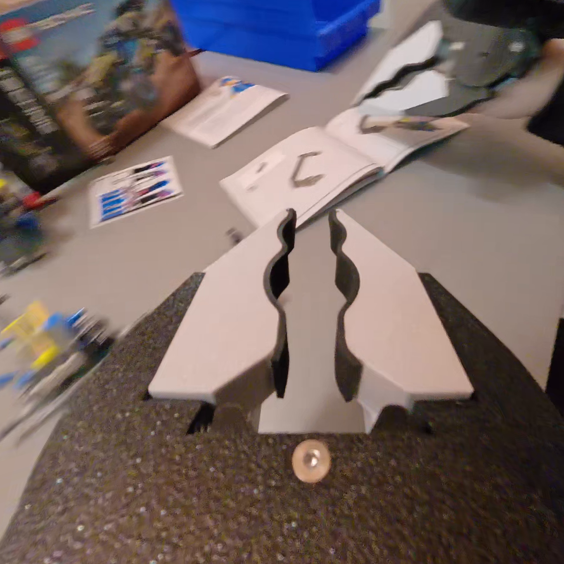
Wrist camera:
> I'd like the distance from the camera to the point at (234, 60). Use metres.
0.485 metres
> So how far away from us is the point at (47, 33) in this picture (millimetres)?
278 millimetres
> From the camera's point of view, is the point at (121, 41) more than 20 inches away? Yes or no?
No
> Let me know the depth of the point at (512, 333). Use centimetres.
19.8 centimetres
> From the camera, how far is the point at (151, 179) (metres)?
0.342 metres
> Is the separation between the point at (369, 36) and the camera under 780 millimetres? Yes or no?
Yes
